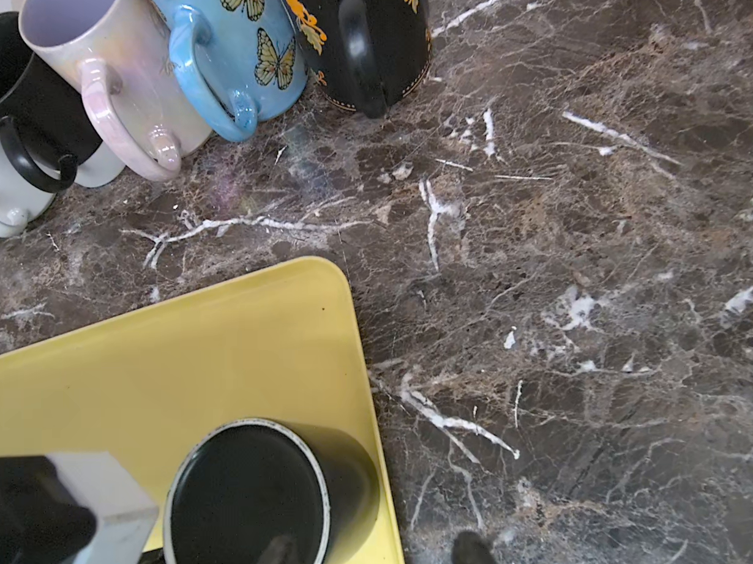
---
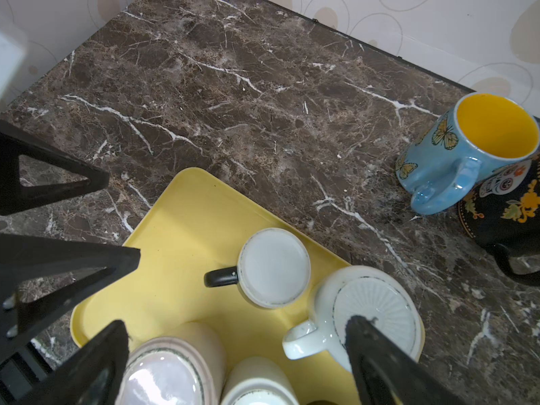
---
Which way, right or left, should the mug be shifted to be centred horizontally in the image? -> left
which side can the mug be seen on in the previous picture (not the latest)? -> left
